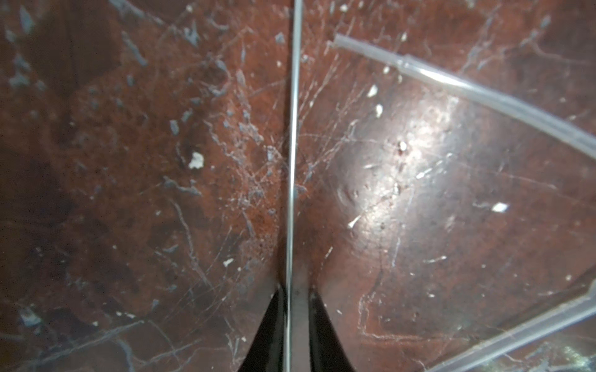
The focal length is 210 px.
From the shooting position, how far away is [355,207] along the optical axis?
8.0cm

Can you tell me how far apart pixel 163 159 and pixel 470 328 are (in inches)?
5.94

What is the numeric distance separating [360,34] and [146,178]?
0.285ft

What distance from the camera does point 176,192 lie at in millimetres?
80

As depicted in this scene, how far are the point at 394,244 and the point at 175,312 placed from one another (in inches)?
4.15

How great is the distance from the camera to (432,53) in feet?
0.208

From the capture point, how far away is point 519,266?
0.285 ft

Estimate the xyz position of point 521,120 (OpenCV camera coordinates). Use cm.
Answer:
(7.4, -2.0, 6.9)

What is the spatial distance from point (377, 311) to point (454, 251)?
0.042m

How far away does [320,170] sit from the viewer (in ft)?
0.250

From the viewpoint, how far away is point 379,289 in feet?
0.305

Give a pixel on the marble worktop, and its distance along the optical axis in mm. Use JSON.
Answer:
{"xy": [129, 193], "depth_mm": 81}

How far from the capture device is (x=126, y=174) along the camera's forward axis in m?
0.078

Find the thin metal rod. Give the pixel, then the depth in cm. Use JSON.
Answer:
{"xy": [292, 154], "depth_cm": 7.4}

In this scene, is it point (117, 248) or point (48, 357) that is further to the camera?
point (48, 357)

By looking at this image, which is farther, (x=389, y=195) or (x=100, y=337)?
(x=100, y=337)

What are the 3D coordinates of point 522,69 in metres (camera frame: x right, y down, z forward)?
(0.069, -0.033, 0.064)

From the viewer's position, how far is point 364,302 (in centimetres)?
9.5

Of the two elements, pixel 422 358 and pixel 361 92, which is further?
pixel 422 358
